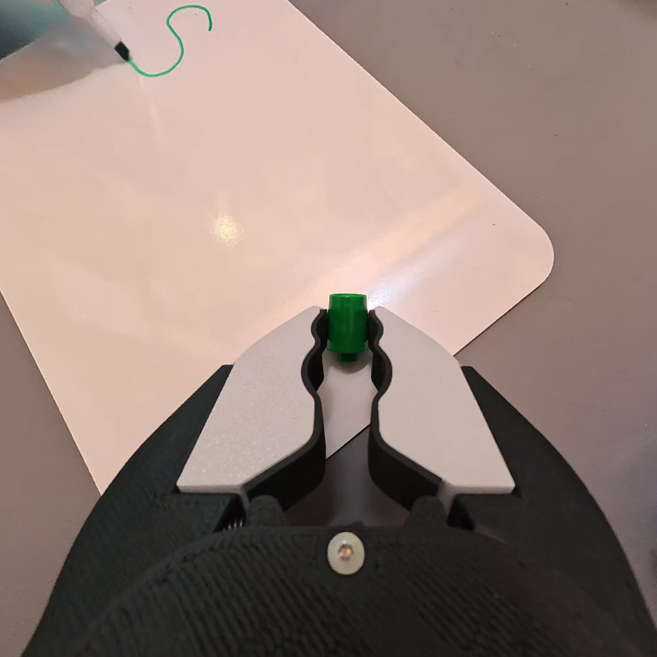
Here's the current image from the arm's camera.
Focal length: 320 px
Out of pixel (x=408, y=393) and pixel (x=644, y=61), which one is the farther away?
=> Of the two, pixel (x=408, y=393) and pixel (x=644, y=61), the farther is pixel (x=644, y=61).
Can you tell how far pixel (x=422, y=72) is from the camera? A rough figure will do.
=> The distance from the camera to pixel (x=422, y=72) is 18 centimetres.
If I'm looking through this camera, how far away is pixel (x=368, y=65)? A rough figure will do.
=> The estimated depth of pixel (x=368, y=65) from the camera is 19 centimetres.
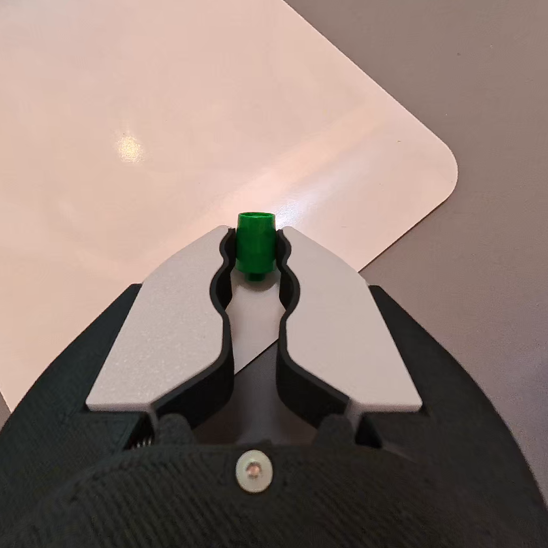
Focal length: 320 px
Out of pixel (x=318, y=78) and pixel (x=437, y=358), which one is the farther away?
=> Of the two, pixel (x=318, y=78) and pixel (x=437, y=358), the farther is pixel (x=318, y=78).
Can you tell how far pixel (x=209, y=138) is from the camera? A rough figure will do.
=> The distance from the camera to pixel (x=209, y=138) is 16 centimetres.
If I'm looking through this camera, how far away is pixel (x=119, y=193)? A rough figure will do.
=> The estimated depth of pixel (x=119, y=193) from the camera is 15 centimetres.
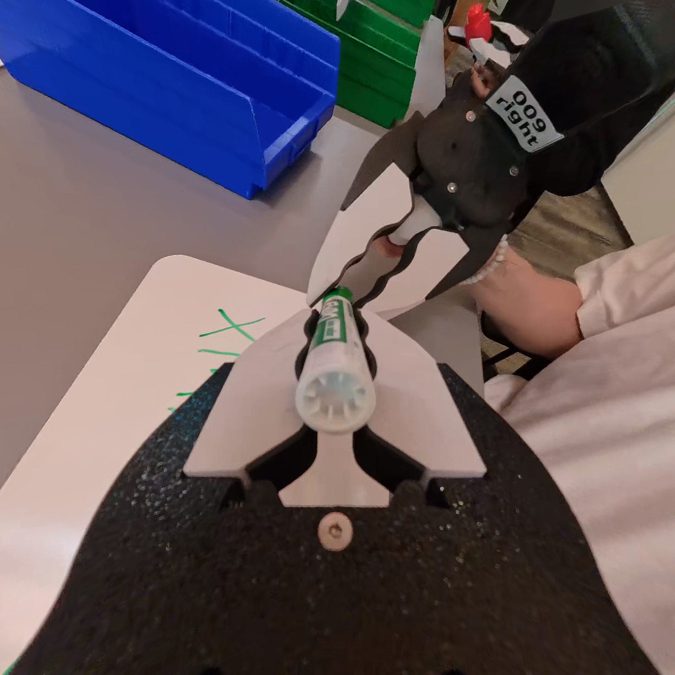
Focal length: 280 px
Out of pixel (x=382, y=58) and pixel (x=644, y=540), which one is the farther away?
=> Of the two, pixel (x=382, y=58) and pixel (x=644, y=540), the farther is pixel (x=382, y=58).
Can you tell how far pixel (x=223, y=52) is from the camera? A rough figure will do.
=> The distance from the camera to pixel (x=223, y=52) is 37 centimetres.
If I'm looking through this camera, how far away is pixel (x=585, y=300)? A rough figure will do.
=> The estimated depth of pixel (x=585, y=300) from the camera is 30 centimetres.
